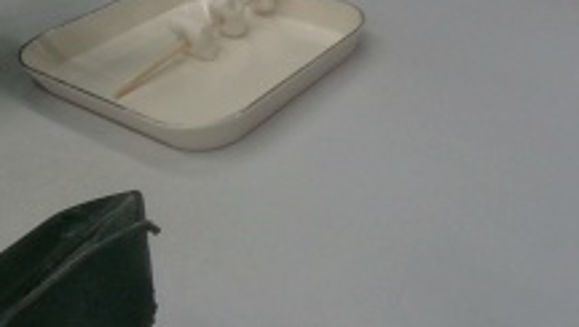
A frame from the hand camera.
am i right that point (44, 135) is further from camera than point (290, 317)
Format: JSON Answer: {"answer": true}
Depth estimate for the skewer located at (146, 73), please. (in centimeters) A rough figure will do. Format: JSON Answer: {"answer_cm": 34}
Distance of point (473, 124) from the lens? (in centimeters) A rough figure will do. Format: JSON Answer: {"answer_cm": 28}
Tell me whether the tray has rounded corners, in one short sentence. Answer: Yes, the tray has rounded corners.
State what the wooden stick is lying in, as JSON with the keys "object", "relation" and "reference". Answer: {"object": "wooden stick", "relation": "in", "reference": "tray"}
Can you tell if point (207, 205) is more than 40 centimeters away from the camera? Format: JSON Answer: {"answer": false}
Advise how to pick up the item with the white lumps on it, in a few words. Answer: Pinch the bare stick end gently.
